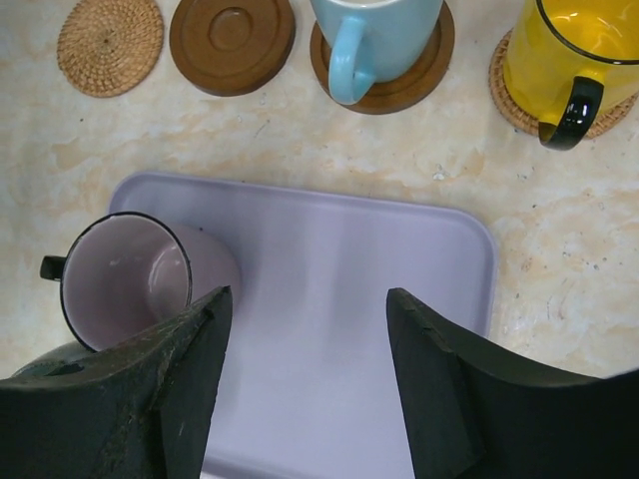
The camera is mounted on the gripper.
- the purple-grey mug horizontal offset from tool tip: left by 5.3 inches
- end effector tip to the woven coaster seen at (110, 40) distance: 13.4 inches
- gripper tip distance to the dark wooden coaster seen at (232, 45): 10.3 inches
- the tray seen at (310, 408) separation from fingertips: 6.7 inches
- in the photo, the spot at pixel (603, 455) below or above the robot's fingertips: below
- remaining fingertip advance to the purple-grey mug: 3.6 inches
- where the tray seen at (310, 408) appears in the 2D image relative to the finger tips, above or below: below
